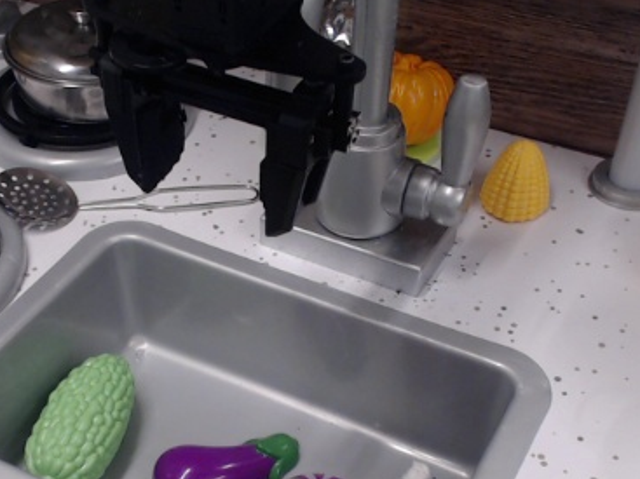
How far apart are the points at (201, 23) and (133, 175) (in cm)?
7.4
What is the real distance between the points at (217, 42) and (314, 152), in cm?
4.7
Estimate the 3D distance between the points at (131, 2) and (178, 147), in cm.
6.1
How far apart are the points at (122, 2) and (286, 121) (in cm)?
7.4
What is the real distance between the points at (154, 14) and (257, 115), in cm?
4.8
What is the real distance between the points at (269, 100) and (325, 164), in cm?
3.4
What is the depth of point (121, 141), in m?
0.381
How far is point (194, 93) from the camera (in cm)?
36.0
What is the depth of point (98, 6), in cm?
35.6
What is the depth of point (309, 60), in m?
0.332
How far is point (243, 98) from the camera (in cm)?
35.1
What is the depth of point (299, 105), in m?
0.340
